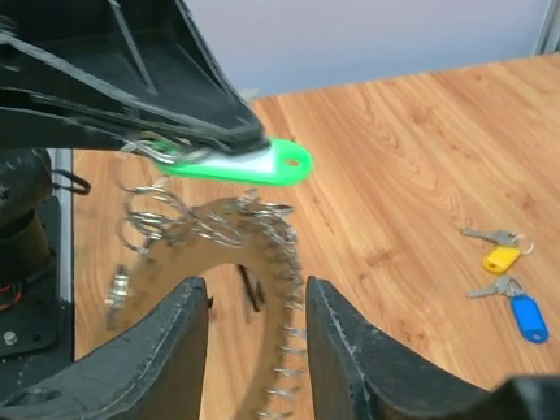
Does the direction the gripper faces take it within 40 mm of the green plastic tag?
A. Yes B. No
A
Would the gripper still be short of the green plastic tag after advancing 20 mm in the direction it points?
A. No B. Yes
B
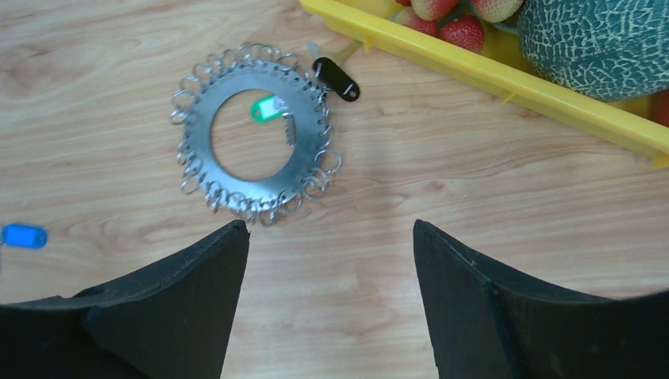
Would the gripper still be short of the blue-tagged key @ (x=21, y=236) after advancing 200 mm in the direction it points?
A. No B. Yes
A
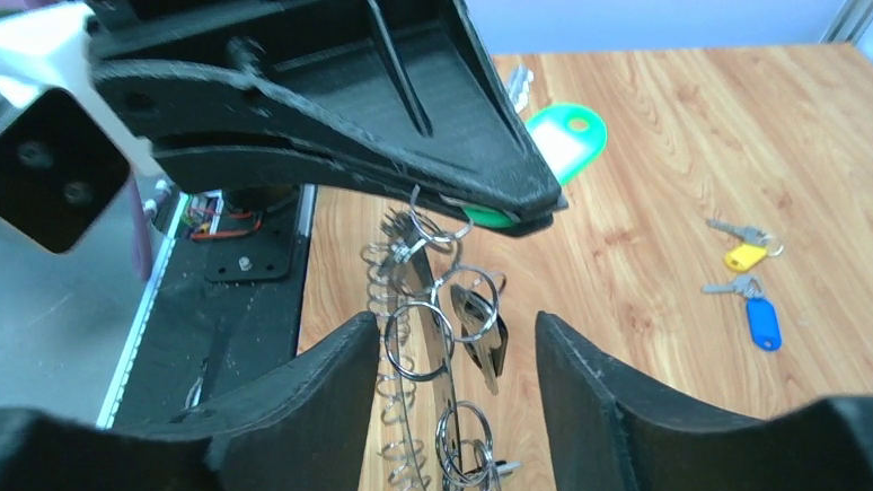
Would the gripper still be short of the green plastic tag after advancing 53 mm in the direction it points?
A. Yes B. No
B
